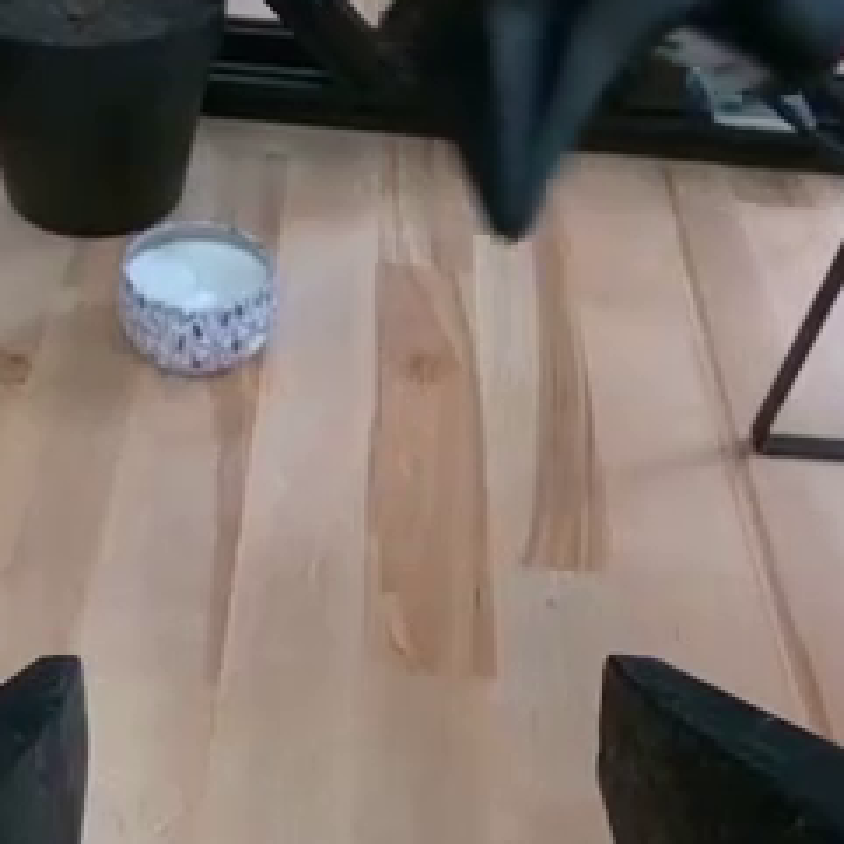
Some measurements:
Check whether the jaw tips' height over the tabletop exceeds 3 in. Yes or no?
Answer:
yes
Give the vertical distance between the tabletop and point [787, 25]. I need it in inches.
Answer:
6 in
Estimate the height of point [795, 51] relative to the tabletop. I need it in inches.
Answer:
6 in
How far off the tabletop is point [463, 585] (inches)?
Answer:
0 in
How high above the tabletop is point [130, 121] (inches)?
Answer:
2 in
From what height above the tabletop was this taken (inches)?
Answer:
12 in
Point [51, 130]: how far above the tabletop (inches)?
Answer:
2 in
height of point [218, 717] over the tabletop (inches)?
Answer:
0 in
